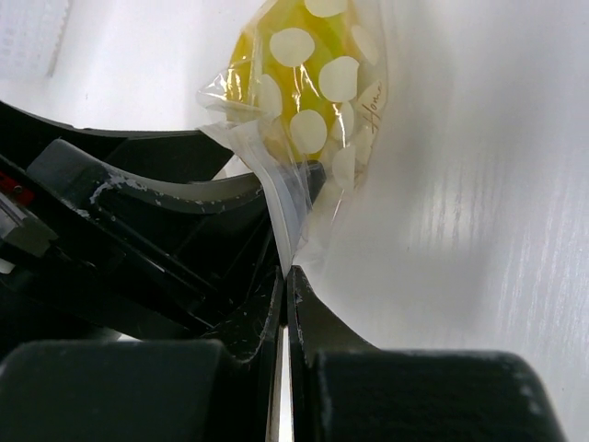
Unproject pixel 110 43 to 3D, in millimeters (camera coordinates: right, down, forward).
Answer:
(-164, -162, 319)

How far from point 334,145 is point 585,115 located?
9.3cm

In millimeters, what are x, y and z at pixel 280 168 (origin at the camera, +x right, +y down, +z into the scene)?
(-6, -22, 142)

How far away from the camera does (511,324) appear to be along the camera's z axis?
148mm

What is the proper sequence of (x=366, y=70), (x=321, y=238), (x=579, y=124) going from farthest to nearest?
(x=321, y=238), (x=366, y=70), (x=579, y=124)

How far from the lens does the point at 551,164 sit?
13.7cm

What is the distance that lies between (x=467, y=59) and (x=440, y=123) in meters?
0.028

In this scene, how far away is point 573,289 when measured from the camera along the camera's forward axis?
0.444 feet

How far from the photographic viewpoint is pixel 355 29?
149mm

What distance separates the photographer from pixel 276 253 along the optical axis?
0.143 metres

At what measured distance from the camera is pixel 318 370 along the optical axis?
0.035 metres

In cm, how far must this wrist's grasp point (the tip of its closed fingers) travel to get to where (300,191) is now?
3.4

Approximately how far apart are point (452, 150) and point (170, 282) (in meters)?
0.128

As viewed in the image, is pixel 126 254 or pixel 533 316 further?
pixel 533 316

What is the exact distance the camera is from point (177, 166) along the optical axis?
0.595 feet

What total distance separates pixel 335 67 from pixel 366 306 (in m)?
0.115

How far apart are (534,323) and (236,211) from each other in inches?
4.95

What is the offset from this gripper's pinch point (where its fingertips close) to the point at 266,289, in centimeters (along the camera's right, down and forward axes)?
(-0.5, 0.1, -3.3)

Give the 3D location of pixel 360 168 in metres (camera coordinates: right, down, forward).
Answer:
(0.033, -0.028, 0.178)

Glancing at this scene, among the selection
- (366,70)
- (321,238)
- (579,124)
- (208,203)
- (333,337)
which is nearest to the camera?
(333,337)

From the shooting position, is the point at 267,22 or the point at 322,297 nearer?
the point at 267,22

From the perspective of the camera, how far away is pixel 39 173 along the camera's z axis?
7.4 cm

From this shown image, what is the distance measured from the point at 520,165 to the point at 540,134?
0.043ft

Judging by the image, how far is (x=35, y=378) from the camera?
3.1cm

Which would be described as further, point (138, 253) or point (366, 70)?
point (366, 70)

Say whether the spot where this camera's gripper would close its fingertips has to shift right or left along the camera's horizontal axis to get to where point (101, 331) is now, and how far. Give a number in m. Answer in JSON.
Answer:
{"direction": "left", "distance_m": 0.056}

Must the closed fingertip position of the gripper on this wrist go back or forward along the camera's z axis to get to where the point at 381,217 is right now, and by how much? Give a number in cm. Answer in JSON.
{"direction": "forward", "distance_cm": 3.0}
